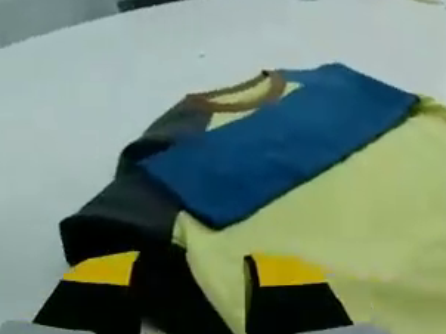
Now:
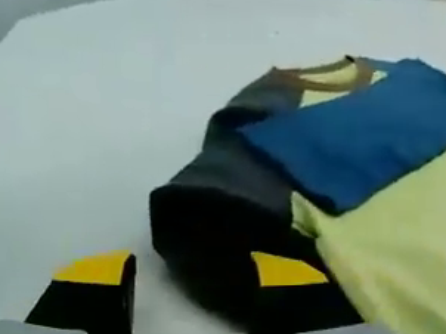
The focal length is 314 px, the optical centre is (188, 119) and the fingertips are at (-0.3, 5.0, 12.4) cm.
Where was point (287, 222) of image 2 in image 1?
[168, 240]
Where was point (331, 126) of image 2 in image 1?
[229, 146]
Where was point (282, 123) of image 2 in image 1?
[182, 150]
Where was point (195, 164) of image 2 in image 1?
[102, 195]
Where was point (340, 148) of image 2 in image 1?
[233, 167]
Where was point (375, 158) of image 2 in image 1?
[268, 173]
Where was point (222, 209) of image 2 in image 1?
[117, 233]
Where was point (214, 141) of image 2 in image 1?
[124, 173]
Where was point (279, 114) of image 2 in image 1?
[182, 141]
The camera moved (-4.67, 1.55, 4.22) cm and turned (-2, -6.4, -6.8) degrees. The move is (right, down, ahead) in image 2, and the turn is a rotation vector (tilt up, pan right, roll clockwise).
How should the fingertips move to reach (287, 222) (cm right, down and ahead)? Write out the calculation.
In image 1: (168, 240)
Lens distortion: too large to triangulate
Estimated depth ≈ 13.3 cm
Right of the camera ≈ 4.5 cm
Down from the camera ≈ 4.7 cm
From the fingertips = (right, down, depth) − fingertips = (4.5, 4.7, 13.3) − (-0.3, 5.0, 12.4) = (4.8, -0.3, 0.9) cm
If I closed now, would that point be between the fingertips? maybe
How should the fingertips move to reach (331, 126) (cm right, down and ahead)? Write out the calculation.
In image 1: (229, 146)
Lens distortion: too large to triangulate
Estimated depth ≈ 22.0 cm
Right of the camera ≈ 10.8 cm
Down from the camera ≈ 0.5 cm
From the fingertips = (right, down, depth) − fingertips = (10.8, 0.5, 22.0) − (-0.3, 5.0, 12.4) = (11.1, -4.5, 9.6) cm
If I closed now, would that point be between the fingertips? no
